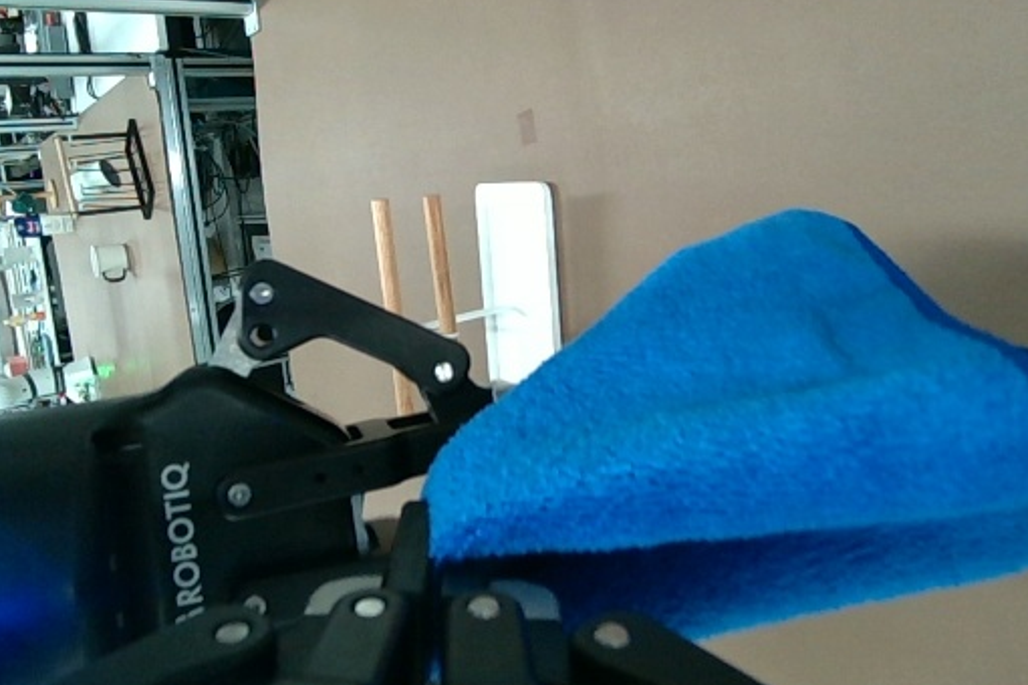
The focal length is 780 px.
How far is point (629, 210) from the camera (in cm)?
60.8
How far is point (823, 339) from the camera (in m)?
0.18
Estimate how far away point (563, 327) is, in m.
0.70
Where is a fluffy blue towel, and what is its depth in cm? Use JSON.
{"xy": [777, 436], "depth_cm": 16.0}
